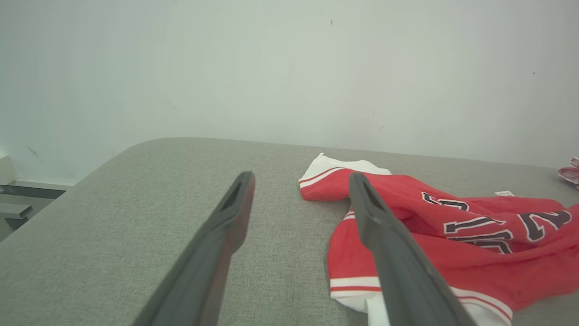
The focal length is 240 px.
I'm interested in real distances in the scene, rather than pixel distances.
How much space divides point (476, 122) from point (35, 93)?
1.218 metres

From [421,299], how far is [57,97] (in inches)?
34.74

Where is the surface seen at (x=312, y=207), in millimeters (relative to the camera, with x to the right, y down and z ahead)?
(29, 55, 293)

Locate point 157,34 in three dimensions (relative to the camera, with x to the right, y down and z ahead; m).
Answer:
(-0.312, -0.304, 0.539)

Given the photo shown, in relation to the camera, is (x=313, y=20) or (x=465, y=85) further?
(x=465, y=85)

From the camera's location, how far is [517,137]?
657 millimetres

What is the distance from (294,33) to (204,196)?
0.434 m

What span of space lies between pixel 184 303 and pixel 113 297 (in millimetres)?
204

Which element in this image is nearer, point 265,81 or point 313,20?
point 313,20

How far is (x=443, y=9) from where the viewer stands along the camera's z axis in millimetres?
512

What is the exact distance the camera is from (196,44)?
548 mm

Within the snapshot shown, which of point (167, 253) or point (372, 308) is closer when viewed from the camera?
point (372, 308)

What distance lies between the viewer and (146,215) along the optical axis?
0.272m

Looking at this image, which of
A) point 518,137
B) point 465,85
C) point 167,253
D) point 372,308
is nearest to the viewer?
point 372,308

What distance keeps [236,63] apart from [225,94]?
0.084 meters

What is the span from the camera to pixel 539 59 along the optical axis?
0.559 meters

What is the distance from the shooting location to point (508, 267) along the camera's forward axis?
20.8 cm

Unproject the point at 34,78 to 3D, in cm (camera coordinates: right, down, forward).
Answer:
(-67.8, -22.2, 58.3)

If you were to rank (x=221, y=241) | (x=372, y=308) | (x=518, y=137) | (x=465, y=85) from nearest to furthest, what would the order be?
(x=221, y=241) < (x=372, y=308) < (x=465, y=85) < (x=518, y=137)

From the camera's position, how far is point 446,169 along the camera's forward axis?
43.1 centimetres

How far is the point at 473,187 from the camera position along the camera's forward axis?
0.372 metres

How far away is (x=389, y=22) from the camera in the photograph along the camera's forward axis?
52.5 centimetres

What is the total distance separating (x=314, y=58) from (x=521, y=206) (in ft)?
1.561
